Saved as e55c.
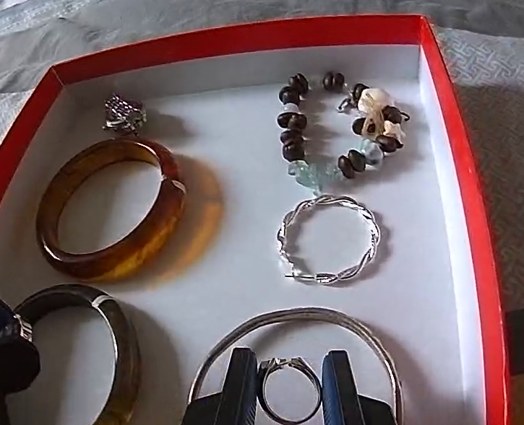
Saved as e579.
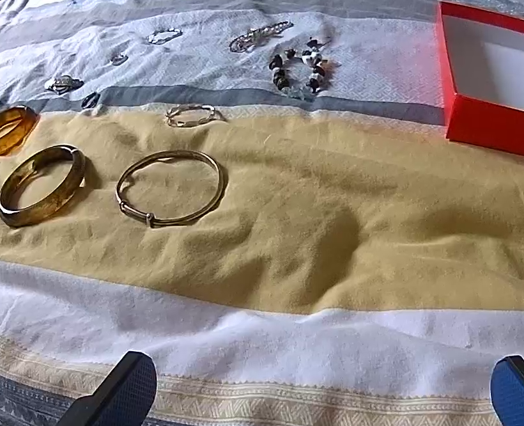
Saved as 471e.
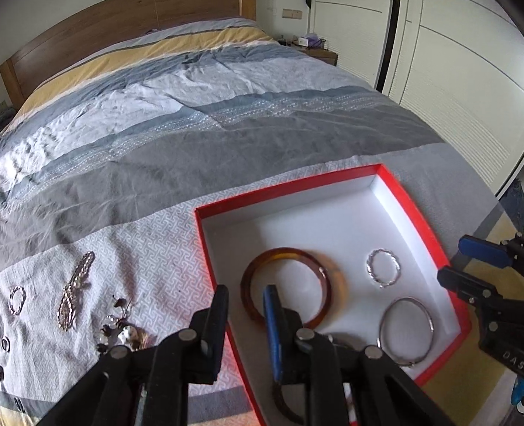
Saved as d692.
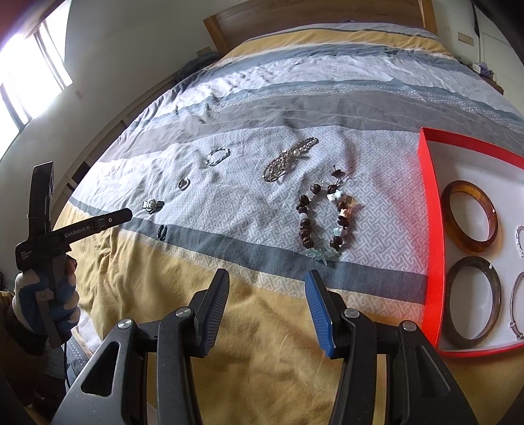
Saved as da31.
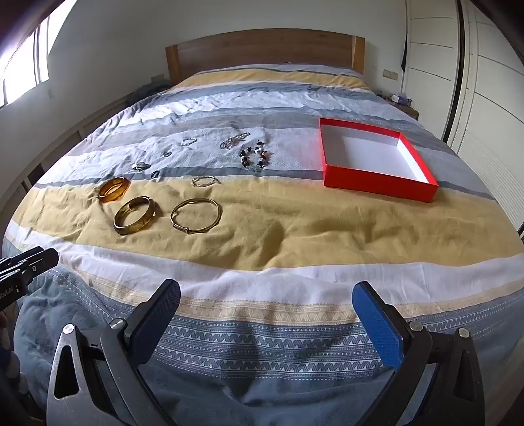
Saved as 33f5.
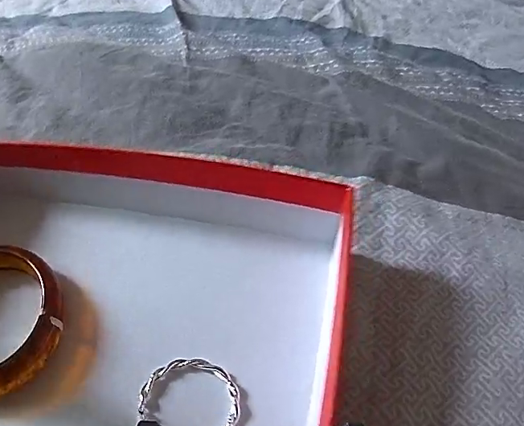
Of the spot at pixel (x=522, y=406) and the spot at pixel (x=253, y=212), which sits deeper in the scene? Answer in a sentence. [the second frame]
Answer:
It's the spot at pixel (x=253, y=212).
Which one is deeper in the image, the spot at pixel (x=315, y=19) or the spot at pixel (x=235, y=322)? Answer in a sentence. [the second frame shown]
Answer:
The spot at pixel (x=315, y=19) is further.
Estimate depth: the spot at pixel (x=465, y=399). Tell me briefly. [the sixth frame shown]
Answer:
Close to 18.2 cm.
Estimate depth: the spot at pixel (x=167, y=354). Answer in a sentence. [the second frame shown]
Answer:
Its depth is about 16.1 cm.
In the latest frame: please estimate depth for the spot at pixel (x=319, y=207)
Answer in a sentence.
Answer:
The spot at pixel (x=319, y=207) sits about 22.0 cm away.
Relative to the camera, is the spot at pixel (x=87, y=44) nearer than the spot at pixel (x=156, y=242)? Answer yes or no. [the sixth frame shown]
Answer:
No
